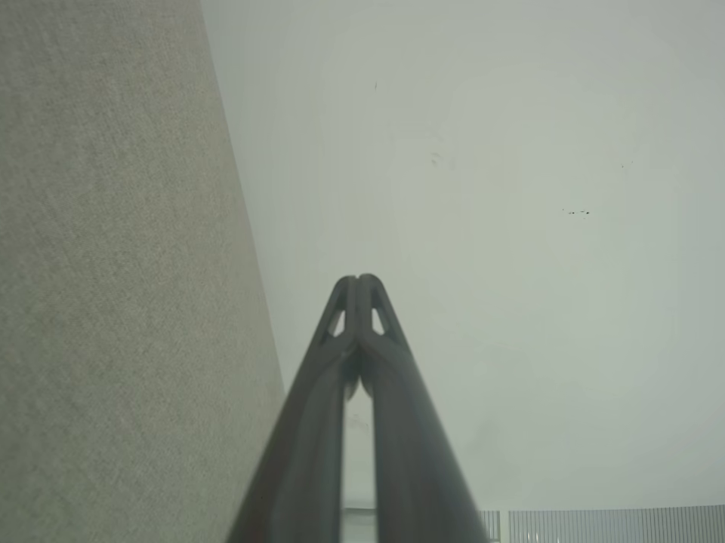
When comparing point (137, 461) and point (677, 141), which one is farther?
point (677, 141)

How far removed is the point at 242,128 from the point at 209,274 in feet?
1.076

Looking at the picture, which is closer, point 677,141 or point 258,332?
point 258,332

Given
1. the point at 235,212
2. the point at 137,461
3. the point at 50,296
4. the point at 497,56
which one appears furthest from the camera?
the point at 497,56

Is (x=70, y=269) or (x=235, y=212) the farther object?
(x=235, y=212)

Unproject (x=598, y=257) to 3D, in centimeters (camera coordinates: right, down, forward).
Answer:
(43.5, -2.6, 66.2)

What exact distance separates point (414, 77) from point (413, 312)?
1.414 ft

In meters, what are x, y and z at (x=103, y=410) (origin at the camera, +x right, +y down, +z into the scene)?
(-0.131, 0.070, 0.189)

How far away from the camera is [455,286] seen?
0.707 m

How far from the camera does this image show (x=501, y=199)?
0.603 metres

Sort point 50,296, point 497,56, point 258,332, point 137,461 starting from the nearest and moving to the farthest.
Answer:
point 50,296 < point 137,461 < point 258,332 < point 497,56

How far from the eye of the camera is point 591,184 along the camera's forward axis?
0.583 metres

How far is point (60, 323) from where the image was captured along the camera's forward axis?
16.3 centimetres

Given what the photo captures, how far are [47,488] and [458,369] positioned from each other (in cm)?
77.5

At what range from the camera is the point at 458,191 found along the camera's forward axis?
0.597 m

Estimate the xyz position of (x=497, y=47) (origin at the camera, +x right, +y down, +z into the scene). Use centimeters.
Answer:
(18.1, -30.2, 47.8)

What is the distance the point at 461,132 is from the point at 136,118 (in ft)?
1.473

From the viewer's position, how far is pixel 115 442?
19.7 cm

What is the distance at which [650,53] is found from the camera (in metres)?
0.471

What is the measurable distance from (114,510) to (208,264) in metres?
0.168

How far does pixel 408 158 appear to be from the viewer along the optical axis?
56.7 cm

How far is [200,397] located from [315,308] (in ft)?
1.496

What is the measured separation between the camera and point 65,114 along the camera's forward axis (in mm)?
162
